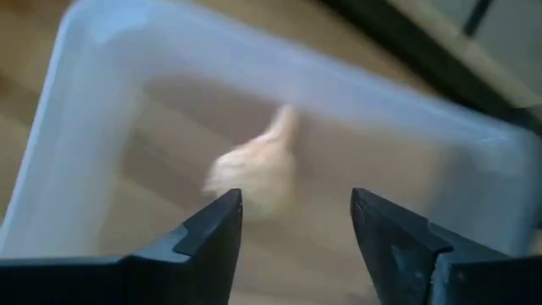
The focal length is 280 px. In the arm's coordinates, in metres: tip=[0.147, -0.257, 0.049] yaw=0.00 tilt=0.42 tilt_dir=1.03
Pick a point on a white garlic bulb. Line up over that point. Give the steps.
White garlic bulb: pixel (255, 169)
Spot straight below the gripper: (275, 185)
Offset right in the picture ≈ -0.012 m
Offset up in the picture ≈ 0.010 m
Picture right, in the arm's axes = (cos(yaw), sin(yaw)) = (cos(0.00), sin(0.00)) = (1.000, 0.000)
Picture up, in the arm's axes = (-sin(yaw), cos(yaw)) = (0.000, 1.000)
Move = offset right · picture right + offset up · picture up = -0.012 · (1.000, 0.000) + 0.010 · (0.000, 1.000) = (-0.012, 0.010) m
Goal = tip + move = (0.147, -0.257) + (-0.012, 0.010) = (0.135, -0.247) m
Distance to move = √((-0.012)² + 0.010²) = 0.016 m
Lined up to begin with (within 0.02 m)? 0.016 < 0.02, so yes
